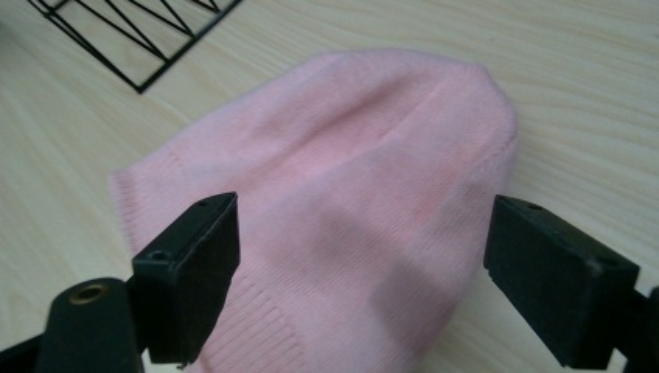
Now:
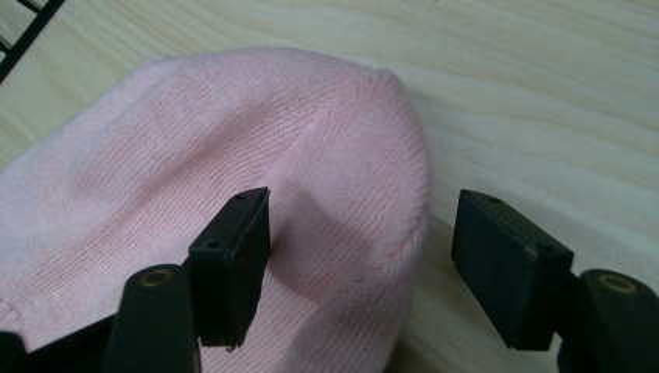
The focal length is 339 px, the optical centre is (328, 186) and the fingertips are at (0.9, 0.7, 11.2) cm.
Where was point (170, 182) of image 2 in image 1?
[327, 129]
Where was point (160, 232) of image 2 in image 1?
[312, 165]
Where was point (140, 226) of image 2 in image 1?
[298, 160]
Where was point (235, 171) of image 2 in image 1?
[374, 123]
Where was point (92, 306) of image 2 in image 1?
[257, 215]
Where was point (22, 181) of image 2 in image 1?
[212, 128]
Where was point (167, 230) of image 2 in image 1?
[317, 164]
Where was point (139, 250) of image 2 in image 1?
[294, 178]
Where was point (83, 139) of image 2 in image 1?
[272, 97]
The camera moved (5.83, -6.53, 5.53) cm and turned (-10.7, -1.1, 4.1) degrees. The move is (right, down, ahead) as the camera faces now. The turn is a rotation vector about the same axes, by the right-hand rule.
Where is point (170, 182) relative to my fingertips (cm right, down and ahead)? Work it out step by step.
In image 1: (327, 129)
Lens distortion: small
Corrected for the turn = (327, 129) rotated by (10.7, 1.1, -4.1) degrees = (327, 61)
Parallax in x = 327 - 170 = 157 px
Pixels from centre = 327 - 328 = -1 px
Depth = (focal length * move right - pixels from centre * move ahead) / parallax = (339 * 5.83 - (-1) * 5.53) / 157 = (1976.37 - (-5.53)) / 157 = 1981.9 / 157 = 12.6 cm
Right of the camera = (x - centre x) * depth / focal length = (170 - 328) * 12.6 / 339 = -5.9 cm
Down from the camera = (y - centre y) * depth / focal length = (182 - 186) * 12.6 / 339 = -0.1 cm
From the fingertips = (right, down, depth) - fingertips = (-5.9, -0.1, 12.6) - (0.9, 0.7, 11.2) = (-6.8, -0.8, 1.4) cm
Between the fingers? no
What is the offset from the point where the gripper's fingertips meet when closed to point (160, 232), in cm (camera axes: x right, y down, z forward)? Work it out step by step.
In image 1: (312, 165)
Lens distortion: small
Corrected for the turn = (312, 165) rotated by (10.7, 1.1, -4.1) degrees = (314, 101)
Parallax in x = 314 - 160 = 154 px
Pixels from centre = 314 - 328 = -14 px
Depth = (focal length * move right - pixels from centre * move ahead) / parallax = (339 * 5.83 - (-14) * 5.53) / 154 = (1976.37 - (-77.42)) / 154 = 2053.79 / 154 = 13.3 cm
Right of the camera = (x - centre x) * depth / focal length = (160 - 328) * 13.3 / 339 = -6.6 cm
Down from the camera = (y - centre y) * depth / focal length = (232 - 186) * 13.3 / 339 = 1.8 cm
From the fingertips = (right, down, depth) - fingertips = (-6.6, 1.8, 13.3) - (0.9, 0.7, 11.2) = (-7.5, 1.1, 2.1) cm
Between the fingers? no
